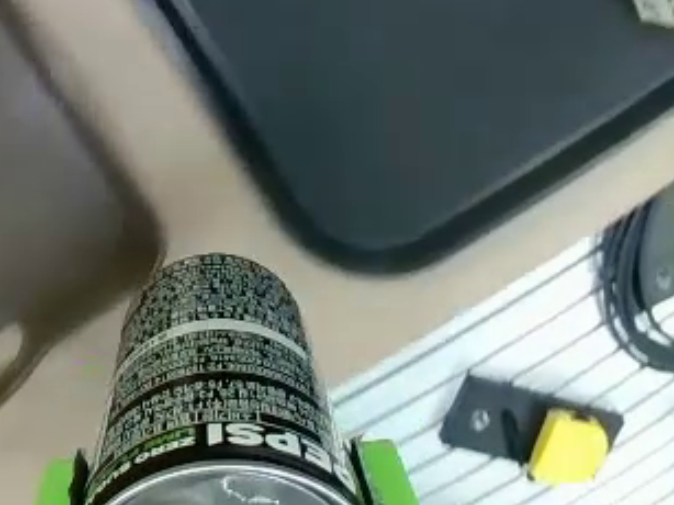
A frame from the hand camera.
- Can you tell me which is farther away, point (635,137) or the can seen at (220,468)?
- Point (635,137) is further.
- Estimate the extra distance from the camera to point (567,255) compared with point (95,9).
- Point (567,255) is farther by 24 centimeters.
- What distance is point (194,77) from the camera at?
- Depth: 36 centimeters.
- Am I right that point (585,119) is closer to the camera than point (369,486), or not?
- no
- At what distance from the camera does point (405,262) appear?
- Roughly 40 centimeters.
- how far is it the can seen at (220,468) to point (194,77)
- Straight line: 28 centimeters.
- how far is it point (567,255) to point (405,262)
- Roughly 23 centimeters in a straight line.
